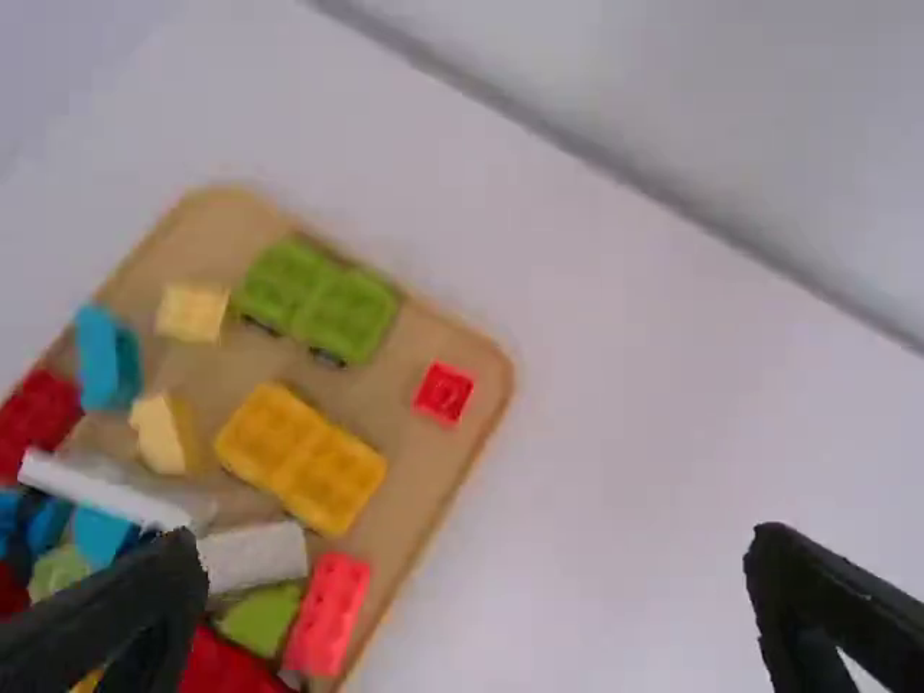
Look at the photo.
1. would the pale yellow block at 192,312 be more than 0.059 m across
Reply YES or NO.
NO
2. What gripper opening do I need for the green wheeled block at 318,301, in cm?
Around 10.3 cm across.
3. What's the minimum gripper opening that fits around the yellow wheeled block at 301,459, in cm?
I'd put it at 5.4 cm.
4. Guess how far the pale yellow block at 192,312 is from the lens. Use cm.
About 37.0 cm from the camera.
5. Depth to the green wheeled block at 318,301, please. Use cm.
Looks like 37.6 cm.
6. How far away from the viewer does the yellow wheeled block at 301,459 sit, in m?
Maybe 0.342 m.
